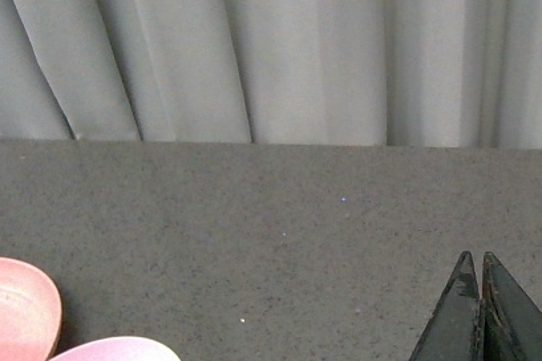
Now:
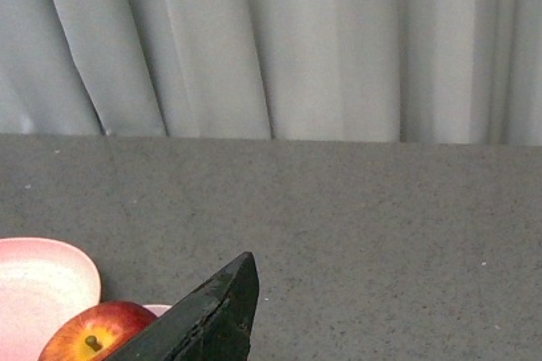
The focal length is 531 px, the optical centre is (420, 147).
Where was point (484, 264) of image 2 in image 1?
hidden
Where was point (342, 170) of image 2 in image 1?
[325, 177]
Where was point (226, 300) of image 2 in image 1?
on the gripper
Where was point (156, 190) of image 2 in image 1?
[127, 200]
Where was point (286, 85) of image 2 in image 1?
[266, 87]
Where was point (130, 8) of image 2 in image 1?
[98, 6]
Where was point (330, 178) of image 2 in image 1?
[312, 186]
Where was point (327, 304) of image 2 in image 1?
[307, 326]
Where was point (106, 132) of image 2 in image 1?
[76, 136]
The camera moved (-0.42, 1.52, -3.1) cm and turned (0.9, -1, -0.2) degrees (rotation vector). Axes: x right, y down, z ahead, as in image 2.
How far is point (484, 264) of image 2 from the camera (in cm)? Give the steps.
Match in image 1: hidden, so can't triangulate
Depth ≈ 49.9 cm
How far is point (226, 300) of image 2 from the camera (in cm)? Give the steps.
Match in image 1: it moves with the camera, so can't triangulate
Depth ≈ 8.4 cm
